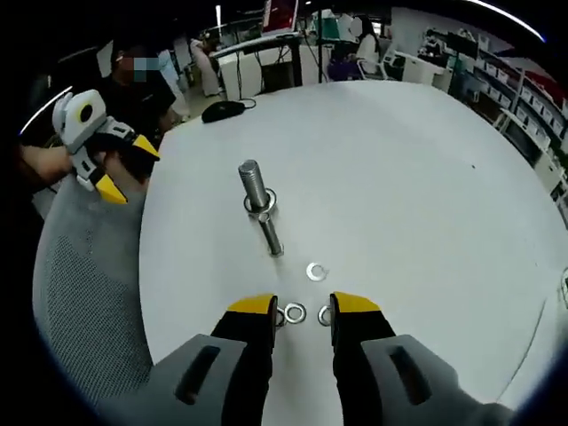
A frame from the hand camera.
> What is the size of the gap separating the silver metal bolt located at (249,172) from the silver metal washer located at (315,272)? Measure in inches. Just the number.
2.9
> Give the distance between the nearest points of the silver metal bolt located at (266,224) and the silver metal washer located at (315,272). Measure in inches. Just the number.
1.0
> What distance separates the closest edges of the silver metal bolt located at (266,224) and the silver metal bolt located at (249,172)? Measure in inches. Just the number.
1.7
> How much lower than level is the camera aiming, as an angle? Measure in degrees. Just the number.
54
